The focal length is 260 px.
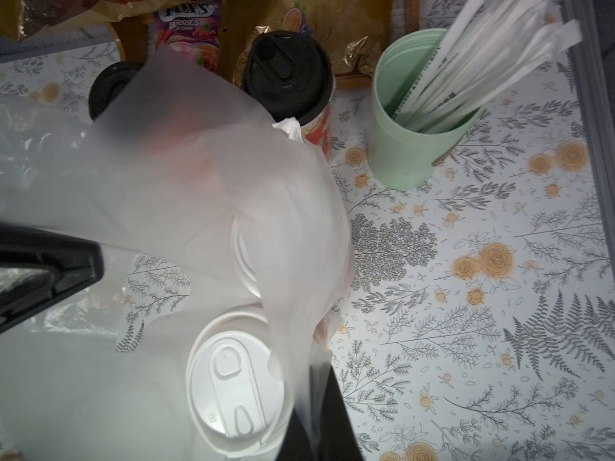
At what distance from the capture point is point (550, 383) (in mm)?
319

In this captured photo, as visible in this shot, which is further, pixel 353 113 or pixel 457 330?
pixel 353 113

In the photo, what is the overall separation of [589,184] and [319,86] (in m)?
0.39

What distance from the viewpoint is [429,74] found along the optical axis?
27.2 cm

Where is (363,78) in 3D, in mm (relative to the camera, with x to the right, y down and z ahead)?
(84, -211, 384)

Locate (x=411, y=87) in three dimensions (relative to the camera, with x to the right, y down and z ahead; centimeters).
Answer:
(11.8, -15.0, 28.9)

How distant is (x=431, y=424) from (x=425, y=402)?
2.6 centimetres

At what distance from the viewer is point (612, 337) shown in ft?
1.03

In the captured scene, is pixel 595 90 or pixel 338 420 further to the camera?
pixel 595 90

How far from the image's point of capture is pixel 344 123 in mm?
416

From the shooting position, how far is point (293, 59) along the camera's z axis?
0.24m

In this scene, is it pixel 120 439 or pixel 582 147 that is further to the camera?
pixel 120 439

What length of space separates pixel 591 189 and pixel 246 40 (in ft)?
1.73

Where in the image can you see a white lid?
[234, 387]

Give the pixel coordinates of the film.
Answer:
[182,192]

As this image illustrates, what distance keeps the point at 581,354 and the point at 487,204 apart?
0.21m

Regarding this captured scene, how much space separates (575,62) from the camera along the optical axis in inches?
14.93

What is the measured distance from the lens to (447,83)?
0.864 feet

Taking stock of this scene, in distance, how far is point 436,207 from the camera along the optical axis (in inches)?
14.67
